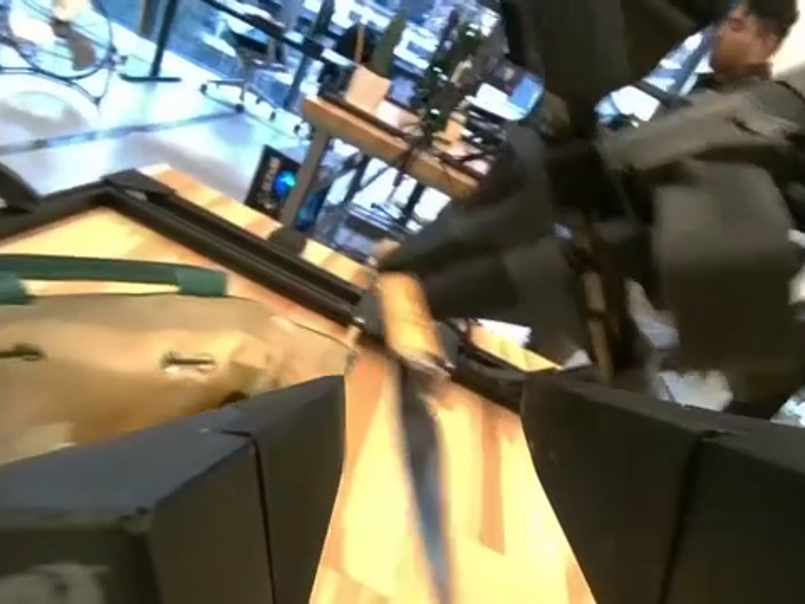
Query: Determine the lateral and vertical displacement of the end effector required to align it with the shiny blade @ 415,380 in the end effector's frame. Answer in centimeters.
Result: left: 0.1 cm, down: 2.8 cm
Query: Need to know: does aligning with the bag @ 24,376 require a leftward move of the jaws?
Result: yes
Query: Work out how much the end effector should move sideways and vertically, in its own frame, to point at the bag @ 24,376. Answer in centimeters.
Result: left: 15.9 cm, down: 4.6 cm
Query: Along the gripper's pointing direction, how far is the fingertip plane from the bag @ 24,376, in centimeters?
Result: 10.0 cm
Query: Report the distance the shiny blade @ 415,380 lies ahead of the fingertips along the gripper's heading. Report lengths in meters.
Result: 0.062 m
